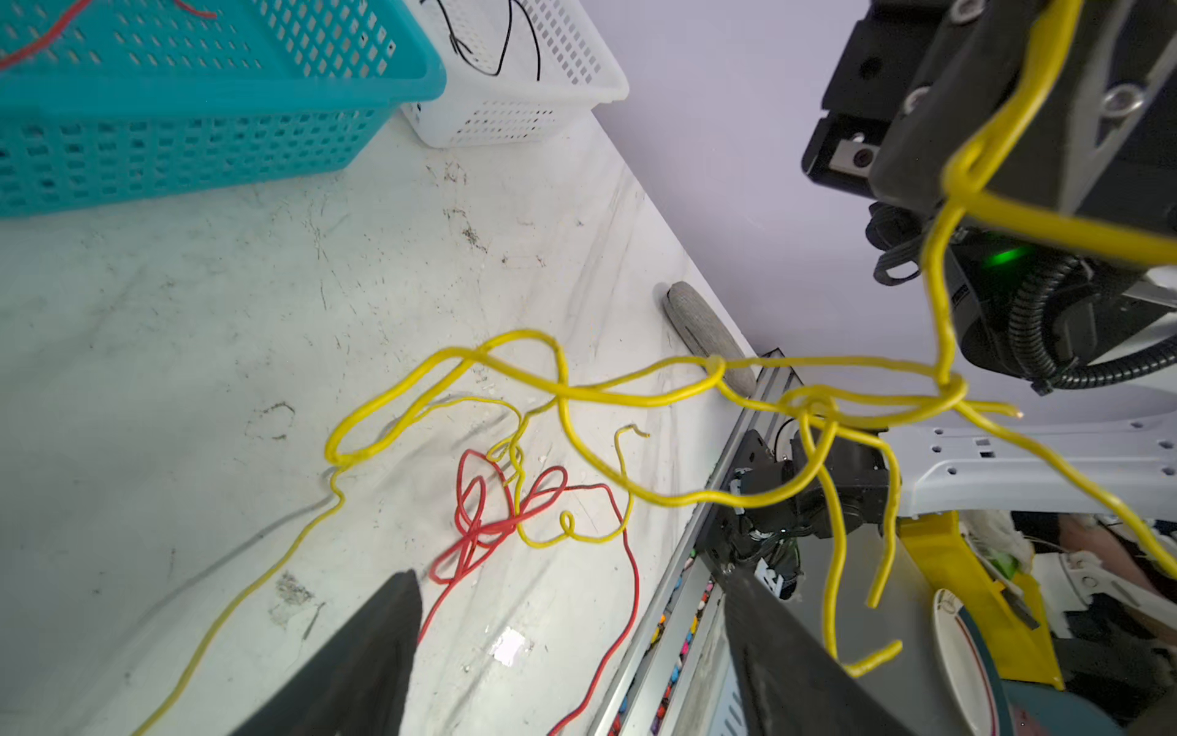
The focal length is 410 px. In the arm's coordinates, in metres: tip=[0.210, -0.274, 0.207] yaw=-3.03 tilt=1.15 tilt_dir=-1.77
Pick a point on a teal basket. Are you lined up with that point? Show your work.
Teal basket: pixel (161, 103)
Where the gripper would land, going straight down: (374, 636)
Gap right in the image ≈ -0.149 m
Gap up in the image ≈ 0.164 m
Image right, in the arm's axes = (cos(yaw), sin(yaw)) = (cos(-3.03), sin(-3.03)) = (-0.994, -0.111)
Image up, in the arm's axes = (-sin(yaw), cos(yaw)) = (0.111, -0.994)
Move = gap right * image right + gap up * image up = -0.149 * (-0.994, -0.111) + 0.164 * (0.111, -0.994) = (0.166, -0.146) m
Goal = tip + move = (0.210, -0.274) + (0.166, -0.146) = (0.376, -0.420) m
Distance to move = sqrt(0.166^2 + (-0.146)^2) = 0.221 m
Lined up (within 0.02 m)? 0.221 >= 0.02, so no
